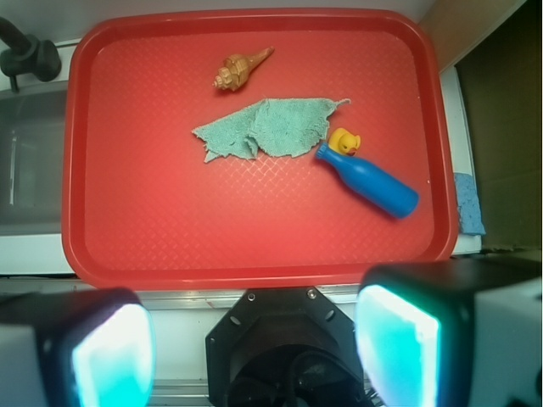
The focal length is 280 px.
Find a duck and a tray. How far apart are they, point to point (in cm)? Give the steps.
Duck: at (344, 142), depth ≈ 29.4 cm
Tray: at (169, 246), depth ≈ 30.0 cm
Gap across the image ≈ 21.8 cm
Depth gap = 30.0 - 29.4 = 0.6 cm
Straight-line distance = √(gap across the image² + depth gap²) = √(21.8² + 0.6²) = 21.8 cm
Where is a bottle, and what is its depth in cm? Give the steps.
Pixel: (372, 182)
Edges: (318, 148), (414, 210)
Apparent size = √((414 - 318)² + (210 - 148)²) = 114 px
True size ≈ 11.5 cm
Distance from the camera = focal length × true size / apparent size = 280 × 11.5 / 114 = 28.2 cm
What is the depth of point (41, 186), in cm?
31.8
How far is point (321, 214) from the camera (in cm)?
30.0
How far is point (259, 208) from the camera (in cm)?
30.2
